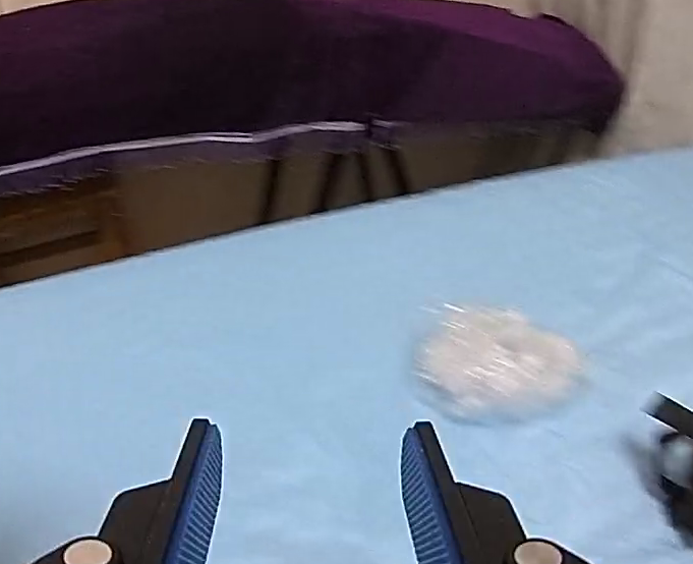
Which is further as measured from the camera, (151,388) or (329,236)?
(329,236)

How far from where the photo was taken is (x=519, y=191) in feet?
2.483

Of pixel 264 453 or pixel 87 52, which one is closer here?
pixel 264 453

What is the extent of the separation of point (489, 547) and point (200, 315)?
0.525m

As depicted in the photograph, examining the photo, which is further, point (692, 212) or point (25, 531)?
point (692, 212)

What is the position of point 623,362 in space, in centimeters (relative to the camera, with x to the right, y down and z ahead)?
(26.1, 7.6, 54.5)

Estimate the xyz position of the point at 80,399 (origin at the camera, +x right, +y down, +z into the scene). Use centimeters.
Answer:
(-23.1, 10.3, 50.5)

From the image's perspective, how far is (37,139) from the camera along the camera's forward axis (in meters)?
0.708

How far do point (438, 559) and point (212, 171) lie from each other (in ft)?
3.691

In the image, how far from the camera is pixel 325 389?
0.522 m

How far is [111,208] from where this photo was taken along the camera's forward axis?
0.910 metres

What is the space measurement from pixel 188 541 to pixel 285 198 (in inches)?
45.52

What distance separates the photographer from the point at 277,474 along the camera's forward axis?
45.9 cm

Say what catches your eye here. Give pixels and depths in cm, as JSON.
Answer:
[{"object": "purple-draped table", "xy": [159, 77], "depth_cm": 73.5}]

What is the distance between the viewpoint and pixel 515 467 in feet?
1.525

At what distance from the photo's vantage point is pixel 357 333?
57.1 centimetres

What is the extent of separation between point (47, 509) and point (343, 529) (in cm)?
22.9

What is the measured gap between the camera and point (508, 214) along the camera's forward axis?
71.9cm
